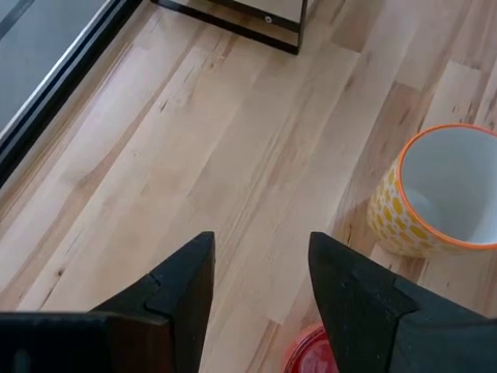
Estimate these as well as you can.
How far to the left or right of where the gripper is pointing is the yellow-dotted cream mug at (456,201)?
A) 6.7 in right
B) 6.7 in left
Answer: A
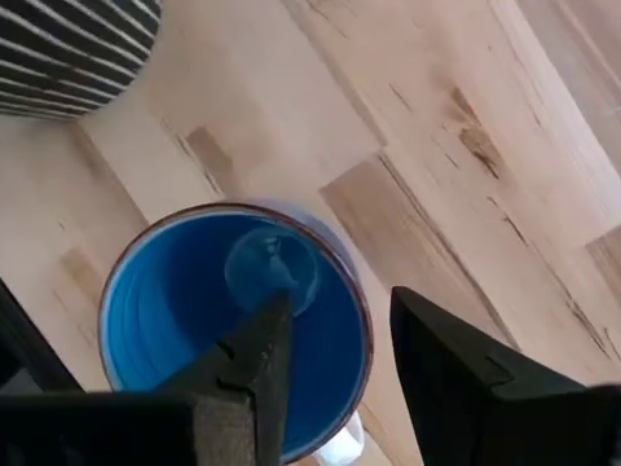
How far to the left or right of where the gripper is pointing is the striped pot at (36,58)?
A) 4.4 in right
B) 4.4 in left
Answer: B
